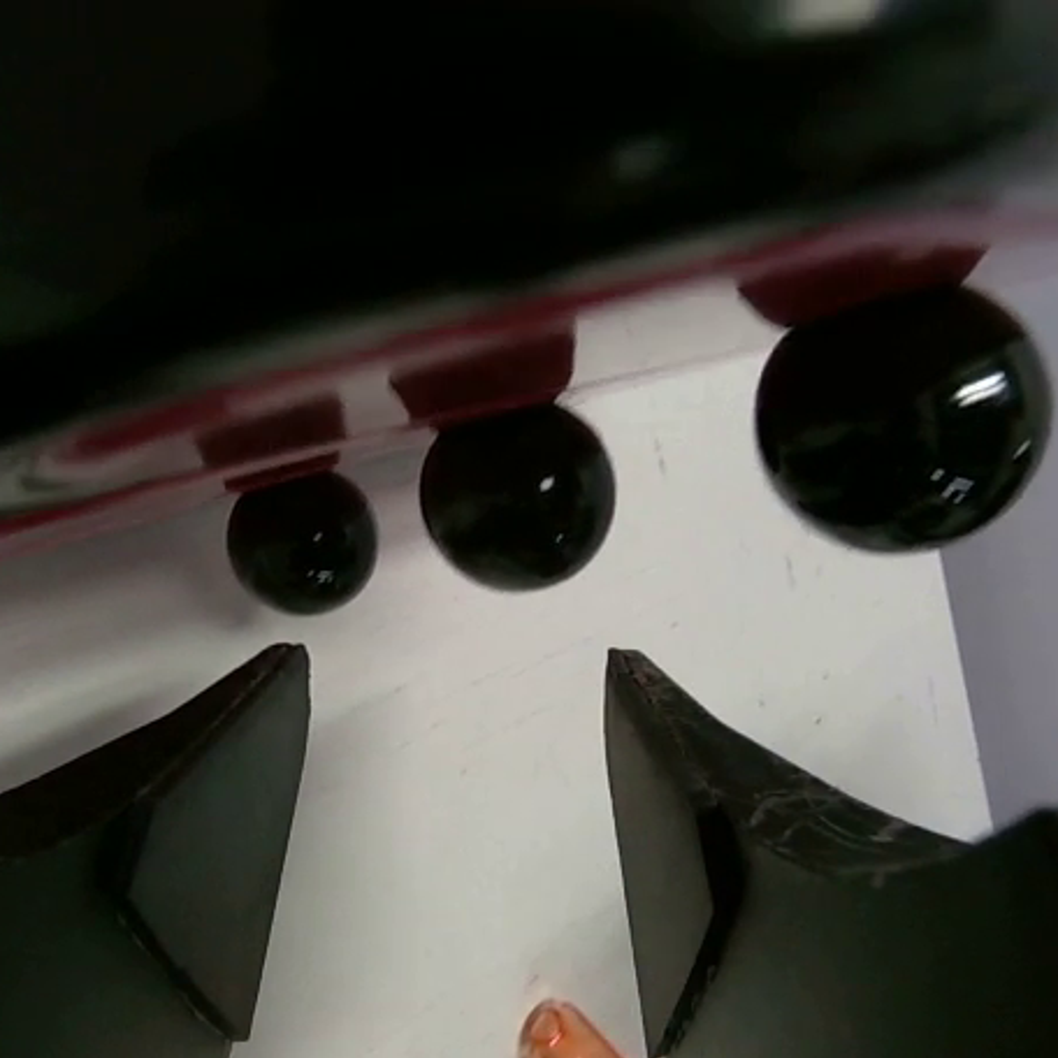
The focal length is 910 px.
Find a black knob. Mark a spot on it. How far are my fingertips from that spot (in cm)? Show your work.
Where the fingertips would meet: at (453, 668), depth ≈ 14.9 cm
Black knob: at (903, 407), depth ≈ 9.0 cm
Forward = object depth - fingertip depth = 9.0 - 14.9 = -5.9 cm
Right of the fingertips ≈ 4.7 cm
Down from the fingertips ≈ -3.2 cm
Straight-line distance = √(forward² + right² + down²) = √((-5.9)² + 4.7² + (-3.2)²) = 8.2 cm
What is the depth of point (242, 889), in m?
0.109
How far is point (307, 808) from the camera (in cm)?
21.8
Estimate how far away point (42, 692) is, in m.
0.178
